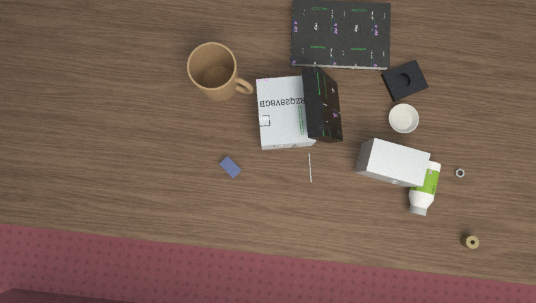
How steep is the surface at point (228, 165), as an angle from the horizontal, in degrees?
0°
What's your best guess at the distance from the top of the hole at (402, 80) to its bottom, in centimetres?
0.9 cm
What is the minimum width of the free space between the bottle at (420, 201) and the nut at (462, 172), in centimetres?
4.0 cm
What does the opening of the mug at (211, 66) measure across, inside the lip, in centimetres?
7.9 cm
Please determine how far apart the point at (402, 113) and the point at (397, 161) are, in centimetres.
13.9 cm
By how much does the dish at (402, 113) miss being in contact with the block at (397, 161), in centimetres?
4.0 cm
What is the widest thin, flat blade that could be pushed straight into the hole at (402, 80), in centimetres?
3.1 cm
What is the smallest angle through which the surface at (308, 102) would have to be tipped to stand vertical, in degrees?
64°
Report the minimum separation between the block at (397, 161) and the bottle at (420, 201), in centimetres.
0.5 cm
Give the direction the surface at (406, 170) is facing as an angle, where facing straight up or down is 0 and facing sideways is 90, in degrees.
0°
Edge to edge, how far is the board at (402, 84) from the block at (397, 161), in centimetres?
9.9 cm
